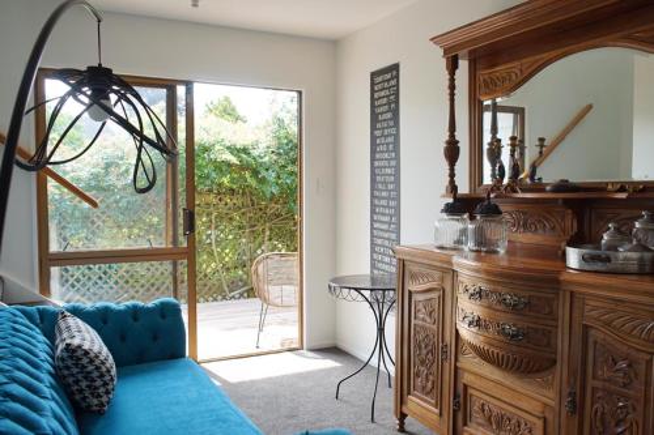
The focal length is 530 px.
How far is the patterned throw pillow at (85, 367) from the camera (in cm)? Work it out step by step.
Edge pixels: (59, 313), (106, 408)
True span ~ 39.0 cm
Span in the image = sqrt((106 - 59)**2 + (408 - 313)**2) = 106 px
Depth = focal length * true span / span in the image = 530 * 39.0 / 106 = 195.0 cm
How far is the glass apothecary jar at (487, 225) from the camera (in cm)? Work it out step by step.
Edge pixels: (488, 197), (489, 252)
True span ~ 25.6 cm
Span in the image = sqrt((489 - 488)**2 + (252 - 197)**2) = 55 px
Depth = focal length * true span / span in the image = 530 * 25.6 / 55 = 246.7 cm
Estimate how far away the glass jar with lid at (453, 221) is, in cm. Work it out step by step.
Edge pixels: (452, 199), (452, 249)
True span ~ 25.5 cm
Span in the image = 249 - 199 = 50 px
Depth = focal length * true span / span in the image = 530 * 25.5 / 50 = 270.3 cm
